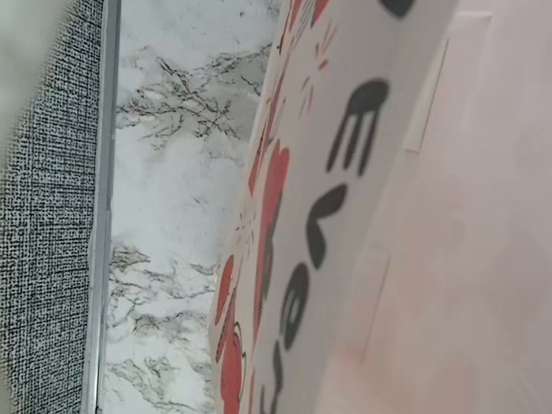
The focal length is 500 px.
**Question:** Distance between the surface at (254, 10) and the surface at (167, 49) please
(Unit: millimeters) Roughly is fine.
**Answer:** 74

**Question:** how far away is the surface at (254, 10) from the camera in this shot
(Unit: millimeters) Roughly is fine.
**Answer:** 359

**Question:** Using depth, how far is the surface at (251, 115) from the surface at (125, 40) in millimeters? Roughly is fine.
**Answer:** 126

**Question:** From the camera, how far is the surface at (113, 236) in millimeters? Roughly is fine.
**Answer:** 401

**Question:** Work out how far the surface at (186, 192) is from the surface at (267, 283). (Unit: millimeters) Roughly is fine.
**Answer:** 282

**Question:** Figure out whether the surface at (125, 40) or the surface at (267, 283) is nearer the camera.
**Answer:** surface at (267, 283)

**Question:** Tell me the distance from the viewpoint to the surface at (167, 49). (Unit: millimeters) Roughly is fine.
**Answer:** 383

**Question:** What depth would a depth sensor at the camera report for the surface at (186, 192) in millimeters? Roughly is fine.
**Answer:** 378

